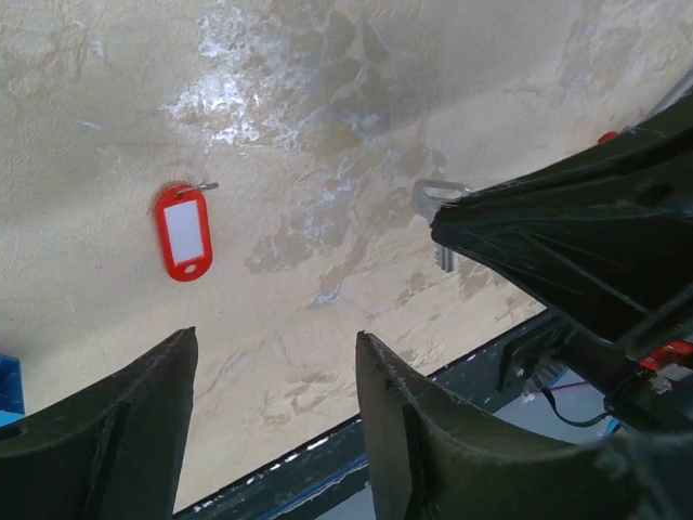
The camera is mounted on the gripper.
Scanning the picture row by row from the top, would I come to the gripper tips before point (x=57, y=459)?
Yes.

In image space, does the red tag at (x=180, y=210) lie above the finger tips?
Yes.

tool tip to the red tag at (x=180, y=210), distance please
7.8 cm.

